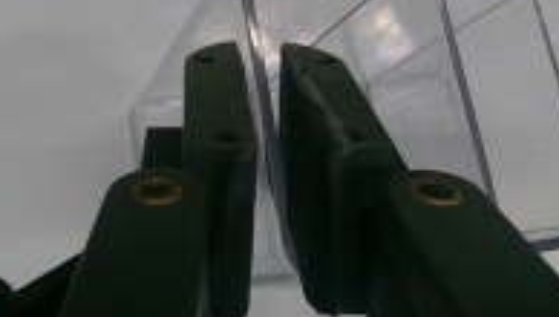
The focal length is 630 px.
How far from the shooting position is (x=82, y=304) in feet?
0.190

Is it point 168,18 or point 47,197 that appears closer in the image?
point 47,197

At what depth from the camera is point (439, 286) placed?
0.210ft

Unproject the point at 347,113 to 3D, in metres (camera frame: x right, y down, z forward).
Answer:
(0.009, -0.007, 0.091)

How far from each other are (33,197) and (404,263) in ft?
0.443

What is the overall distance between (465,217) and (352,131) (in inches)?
0.80

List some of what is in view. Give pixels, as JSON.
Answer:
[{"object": "clear plastic organizer", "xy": [528, 56]}]

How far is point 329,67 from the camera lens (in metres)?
0.103

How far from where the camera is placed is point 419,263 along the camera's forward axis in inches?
2.69

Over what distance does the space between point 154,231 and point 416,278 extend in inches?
1.11

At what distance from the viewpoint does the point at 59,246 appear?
0.177 metres

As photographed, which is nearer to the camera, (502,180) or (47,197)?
(47,197)

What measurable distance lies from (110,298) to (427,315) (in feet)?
0.104

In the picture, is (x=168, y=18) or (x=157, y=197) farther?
(x=168, y=18)

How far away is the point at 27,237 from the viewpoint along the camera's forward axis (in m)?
0.174

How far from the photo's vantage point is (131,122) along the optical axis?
191 millimetres

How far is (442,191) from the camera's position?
0.079 meters

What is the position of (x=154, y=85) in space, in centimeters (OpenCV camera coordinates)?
(-3.9, -2.3, 19.0)
